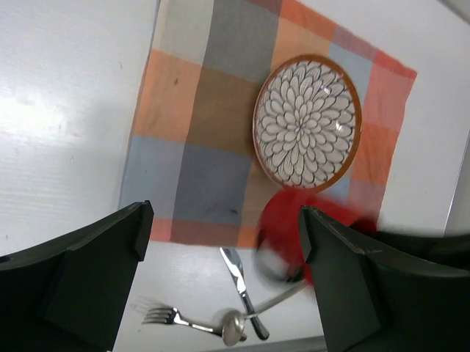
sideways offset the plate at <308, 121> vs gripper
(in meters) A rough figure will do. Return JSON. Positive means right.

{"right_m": 0.12}

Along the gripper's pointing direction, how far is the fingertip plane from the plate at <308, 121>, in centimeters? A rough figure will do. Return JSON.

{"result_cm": 28}

